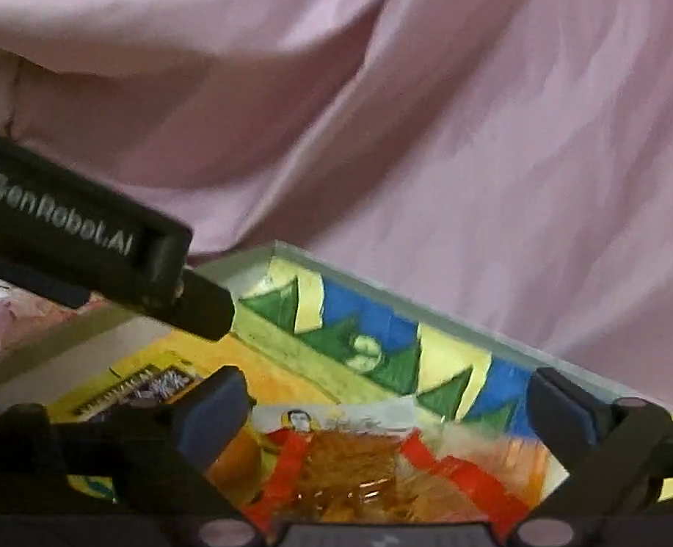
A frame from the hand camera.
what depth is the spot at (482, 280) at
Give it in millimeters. 408 millimeters
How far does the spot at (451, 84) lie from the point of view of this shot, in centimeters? 41.4 centimeters
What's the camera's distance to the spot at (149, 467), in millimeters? 74 millimeters
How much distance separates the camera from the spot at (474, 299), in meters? 0.410 meters
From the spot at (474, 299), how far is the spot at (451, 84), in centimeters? 17.5 centimeters
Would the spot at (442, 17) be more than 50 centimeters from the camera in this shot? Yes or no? No
